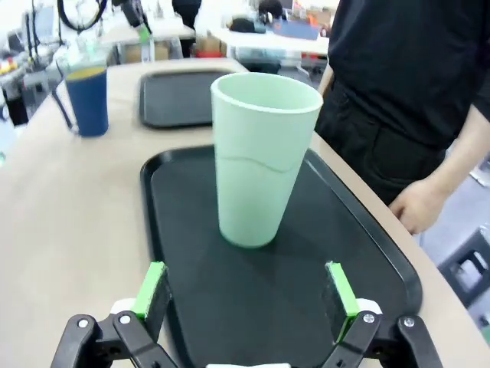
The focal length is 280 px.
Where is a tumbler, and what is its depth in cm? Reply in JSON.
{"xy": [263, 157], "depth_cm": 21.3}
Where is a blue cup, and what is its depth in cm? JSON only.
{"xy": [87, 99], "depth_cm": 38.3}
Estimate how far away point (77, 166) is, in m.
0.376
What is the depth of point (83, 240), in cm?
27.7
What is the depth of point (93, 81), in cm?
37.2
